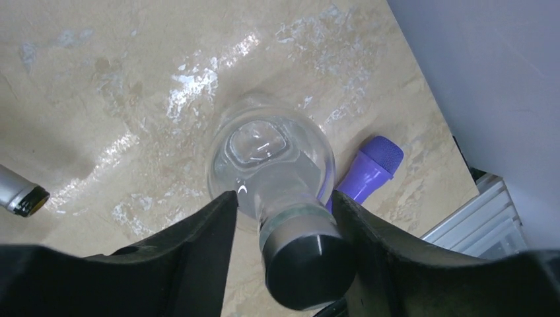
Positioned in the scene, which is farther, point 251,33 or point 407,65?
point 407,65

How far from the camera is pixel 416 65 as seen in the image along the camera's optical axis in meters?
0.339

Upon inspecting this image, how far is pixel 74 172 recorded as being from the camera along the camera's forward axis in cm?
30.1

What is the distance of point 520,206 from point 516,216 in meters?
0.034

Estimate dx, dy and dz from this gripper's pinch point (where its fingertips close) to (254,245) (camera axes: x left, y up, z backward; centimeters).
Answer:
(3.7, -7.9, -21.6)

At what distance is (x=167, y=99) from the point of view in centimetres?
29.9

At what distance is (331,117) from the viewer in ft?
1.104

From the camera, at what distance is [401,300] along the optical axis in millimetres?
63

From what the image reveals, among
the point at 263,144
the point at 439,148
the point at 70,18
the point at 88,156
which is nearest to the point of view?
the point at 263,144

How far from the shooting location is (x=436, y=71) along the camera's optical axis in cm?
35.2

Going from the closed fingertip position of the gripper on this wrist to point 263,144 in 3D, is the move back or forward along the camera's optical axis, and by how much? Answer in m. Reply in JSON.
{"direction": "forward", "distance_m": 0.023}

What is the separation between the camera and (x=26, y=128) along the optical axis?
0.924ft

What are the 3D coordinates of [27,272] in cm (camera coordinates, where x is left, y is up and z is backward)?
(3.0, -1.3, -3.3)

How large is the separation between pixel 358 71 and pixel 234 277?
0.297 metres

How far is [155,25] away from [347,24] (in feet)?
0.648

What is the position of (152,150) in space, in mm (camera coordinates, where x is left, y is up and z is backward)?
(144, 13, -310)

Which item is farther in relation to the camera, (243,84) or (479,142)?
(479,142)

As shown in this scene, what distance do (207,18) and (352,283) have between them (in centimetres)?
28.0

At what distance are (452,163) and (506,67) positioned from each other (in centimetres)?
14.9

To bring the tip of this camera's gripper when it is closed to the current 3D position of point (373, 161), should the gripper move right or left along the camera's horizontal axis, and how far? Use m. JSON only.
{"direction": "right", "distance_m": 0.099}

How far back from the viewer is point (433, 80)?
1.204 ft

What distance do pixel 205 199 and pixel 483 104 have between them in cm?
34.0

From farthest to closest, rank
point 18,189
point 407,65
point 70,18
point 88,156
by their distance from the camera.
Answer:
point 407,65
point 88,156
point 70,18
point 18,189

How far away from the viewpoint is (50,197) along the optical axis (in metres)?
0.304

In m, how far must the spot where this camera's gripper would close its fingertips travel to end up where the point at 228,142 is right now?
0.060

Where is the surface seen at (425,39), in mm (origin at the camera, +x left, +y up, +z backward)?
(-164, 144, -333)

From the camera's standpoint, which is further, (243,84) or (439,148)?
(439,148)
